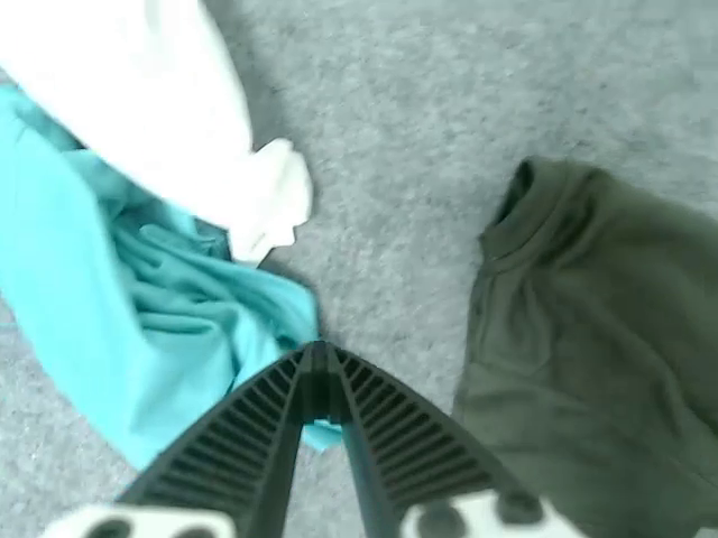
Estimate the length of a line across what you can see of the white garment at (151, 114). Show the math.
True span ≈ 8.9 cm
Opposite edges: (109, 163), (220, 36)
Span in the image = √((220 - 109)² + (163 - 36)²) = 169 px
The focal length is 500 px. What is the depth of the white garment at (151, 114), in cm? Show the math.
Depth = focal length · true span / span in the image = 500 · 8.9 / 169 = 26.3 cm
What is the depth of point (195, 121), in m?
0.251
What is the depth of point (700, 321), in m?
0.269
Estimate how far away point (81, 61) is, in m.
0.252
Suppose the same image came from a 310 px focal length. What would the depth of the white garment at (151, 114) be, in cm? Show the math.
Depth = focal length · true span / span in the image = 310 · 8.9 / 169 = 16.3 cm
